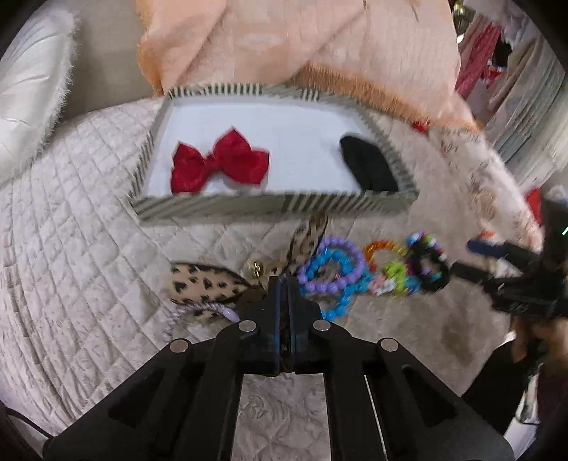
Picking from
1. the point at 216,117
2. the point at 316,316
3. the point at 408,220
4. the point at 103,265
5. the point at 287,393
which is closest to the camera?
the point at 316,316

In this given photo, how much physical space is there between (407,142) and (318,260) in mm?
377

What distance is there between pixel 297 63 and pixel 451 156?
0.46 metres

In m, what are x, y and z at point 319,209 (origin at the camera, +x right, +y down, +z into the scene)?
(0.040, -0.024, 0.228)

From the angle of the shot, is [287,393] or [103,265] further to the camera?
[103,265]

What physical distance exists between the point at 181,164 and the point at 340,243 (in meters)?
0.19

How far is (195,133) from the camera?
0.26 metres

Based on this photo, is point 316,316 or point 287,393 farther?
point 287,393

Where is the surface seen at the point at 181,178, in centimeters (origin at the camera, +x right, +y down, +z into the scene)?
(-10.3, -5.6, 20.5)

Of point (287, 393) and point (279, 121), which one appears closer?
point (287, 393)

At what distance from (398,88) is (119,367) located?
2.156 ft

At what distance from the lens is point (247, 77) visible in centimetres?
31.9

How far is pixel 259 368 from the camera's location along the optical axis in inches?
2.58

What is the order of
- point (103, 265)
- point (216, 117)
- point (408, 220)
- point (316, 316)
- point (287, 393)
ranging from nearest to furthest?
point (316, 316) < point (287, 393) < point (103, 265) < point (408, 220) < point (216, 117)

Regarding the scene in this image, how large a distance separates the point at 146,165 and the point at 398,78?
52.1 centimetres

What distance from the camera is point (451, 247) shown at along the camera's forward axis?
25.7cm

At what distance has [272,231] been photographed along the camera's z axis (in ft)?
0.70

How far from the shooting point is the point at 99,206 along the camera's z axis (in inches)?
7.33

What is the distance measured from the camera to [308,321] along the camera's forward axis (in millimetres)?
82

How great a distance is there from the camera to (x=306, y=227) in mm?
165

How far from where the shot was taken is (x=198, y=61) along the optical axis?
0.931 feet

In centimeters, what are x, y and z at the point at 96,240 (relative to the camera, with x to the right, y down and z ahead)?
(-19.1, 0.9, 16.8)

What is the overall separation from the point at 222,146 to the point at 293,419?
27.3cm
